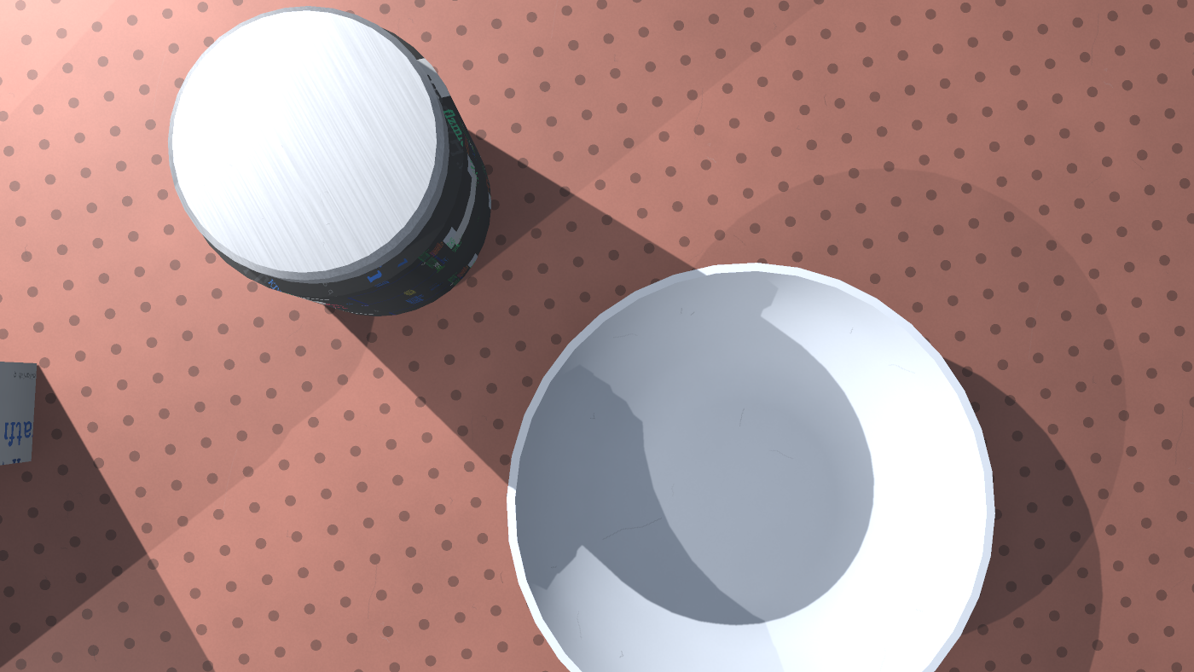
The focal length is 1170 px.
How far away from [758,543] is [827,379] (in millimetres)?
68

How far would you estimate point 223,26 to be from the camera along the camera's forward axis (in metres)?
0.458

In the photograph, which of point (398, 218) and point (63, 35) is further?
point (63, 35)

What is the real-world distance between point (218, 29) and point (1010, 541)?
36.6cm

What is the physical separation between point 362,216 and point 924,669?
250 millimetres

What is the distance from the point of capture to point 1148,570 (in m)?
0.449

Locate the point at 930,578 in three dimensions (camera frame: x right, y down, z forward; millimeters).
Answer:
(122, 89, 428)

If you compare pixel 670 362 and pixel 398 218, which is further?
pixel 670 362

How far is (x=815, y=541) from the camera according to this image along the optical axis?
44.5 cm

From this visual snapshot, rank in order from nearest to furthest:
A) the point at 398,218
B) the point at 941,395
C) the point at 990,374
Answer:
the point at 398,218
the point at 941,395
the point at 990,374

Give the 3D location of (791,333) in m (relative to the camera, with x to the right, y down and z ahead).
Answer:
(0.073, -0.001, 0.439)

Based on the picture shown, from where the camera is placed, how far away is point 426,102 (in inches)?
13.17

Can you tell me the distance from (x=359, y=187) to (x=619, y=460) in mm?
163

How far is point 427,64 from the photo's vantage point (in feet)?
1.163

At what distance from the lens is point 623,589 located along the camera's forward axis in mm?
440

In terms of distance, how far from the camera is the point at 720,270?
1.375 ft

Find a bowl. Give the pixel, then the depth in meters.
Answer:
(750, 483), 0.446 meters

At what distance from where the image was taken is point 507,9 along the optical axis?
0.458 meters
